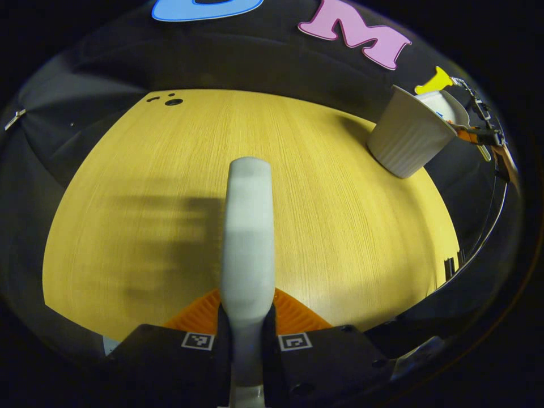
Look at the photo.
The pale broom handle located at (x=249, y=238) and the wooden desktop located at (x=335, y=226): which of them is farther from the lens?
Answer: The wooden desktop.
depth of the spot at (x=273, y=236)
Report lengths in centimeters. No need to be exact.
Answer: 13 cm.
Depth of the spot at (x=290, y=335) from the viewer, in centimeters? No need to be exact.
Answer: 7 cm.
What's the camera depth reading for the spot at (x=277, y=239), in centimeters? No need to be exact.
Answer: 24 cm.
From the camera's point of view, is the spot at (x=217, y=86) or the spot at (x=177, y=111) farther away?
Answer: The spot at (x=217, y=86).
How far away does the spot at (x=347, y=231) sit from the point where this was shot, in centimeters? No need to be exact.
Answer: 28 cm.
